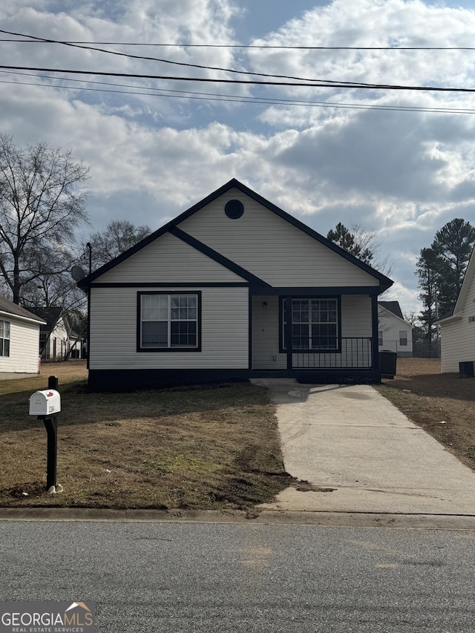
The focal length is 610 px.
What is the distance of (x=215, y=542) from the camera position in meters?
5.89

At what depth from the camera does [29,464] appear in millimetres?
8750

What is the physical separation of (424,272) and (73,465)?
229ft

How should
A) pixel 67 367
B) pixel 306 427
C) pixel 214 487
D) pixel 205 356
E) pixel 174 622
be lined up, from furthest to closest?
pixel 67 367, pixel 205 356, pixel 306 427, pixel 214 487, pixel 174 622

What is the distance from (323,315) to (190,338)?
4872 mm

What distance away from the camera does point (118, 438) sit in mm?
10797

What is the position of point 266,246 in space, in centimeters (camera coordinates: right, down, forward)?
(98, -240, 2092)

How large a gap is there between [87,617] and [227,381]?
49.4 ft

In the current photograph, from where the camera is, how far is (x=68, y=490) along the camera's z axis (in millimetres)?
7613

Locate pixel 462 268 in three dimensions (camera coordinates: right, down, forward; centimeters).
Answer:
(2467, -528, 6656)

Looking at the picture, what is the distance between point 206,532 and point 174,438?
4838 millimetres

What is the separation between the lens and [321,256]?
20797mm

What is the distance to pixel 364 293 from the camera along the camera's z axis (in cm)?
2059

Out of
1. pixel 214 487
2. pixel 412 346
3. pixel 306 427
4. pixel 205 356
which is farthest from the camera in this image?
pixel 412 346

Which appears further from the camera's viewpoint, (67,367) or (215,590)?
(67,367)

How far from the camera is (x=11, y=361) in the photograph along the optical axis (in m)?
30.0

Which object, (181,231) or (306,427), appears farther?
(181,231)

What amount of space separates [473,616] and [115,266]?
16.9 metres

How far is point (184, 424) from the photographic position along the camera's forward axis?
1271 cm

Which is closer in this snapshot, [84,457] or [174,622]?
[174,622]

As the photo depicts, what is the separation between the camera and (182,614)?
414 centimetres

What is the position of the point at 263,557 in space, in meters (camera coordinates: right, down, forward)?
(0.24, 2.15, 5.43)

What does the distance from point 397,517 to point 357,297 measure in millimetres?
14978
